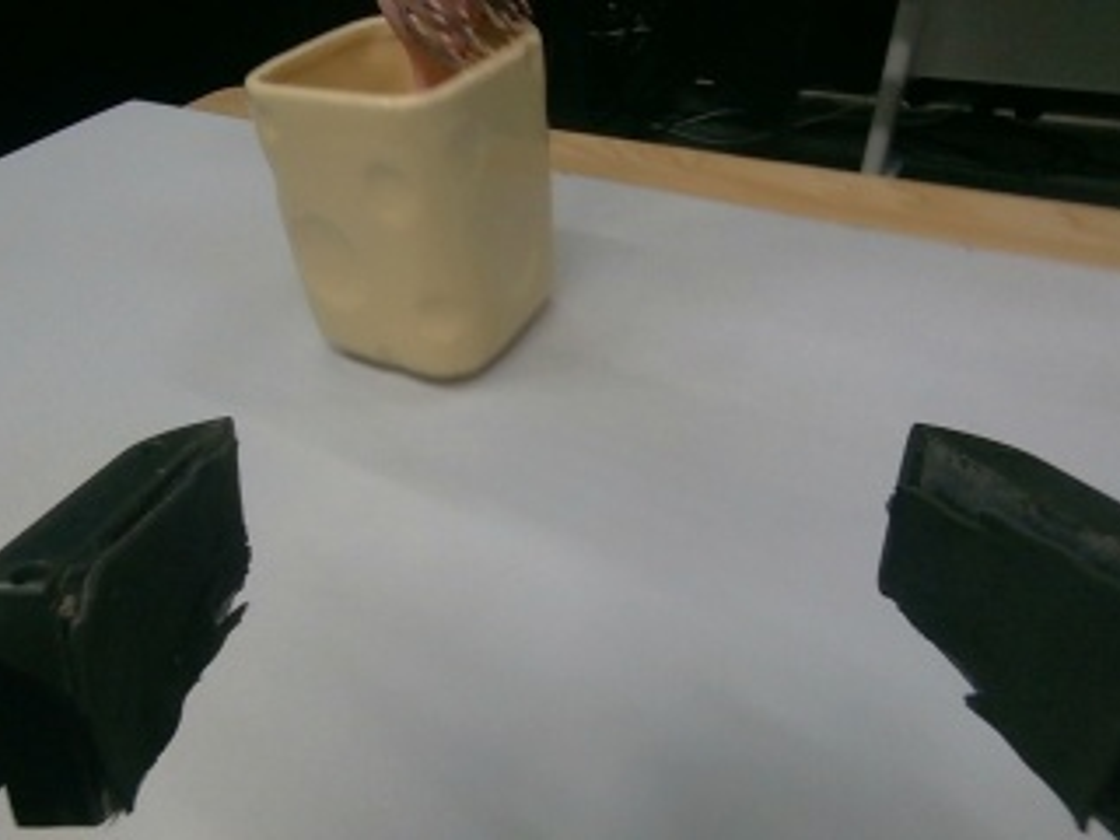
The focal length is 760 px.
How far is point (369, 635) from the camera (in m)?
0.215
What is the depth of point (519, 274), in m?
0.289
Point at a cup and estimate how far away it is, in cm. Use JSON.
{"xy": [418, 201], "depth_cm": 24.0}
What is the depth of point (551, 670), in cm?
20.1
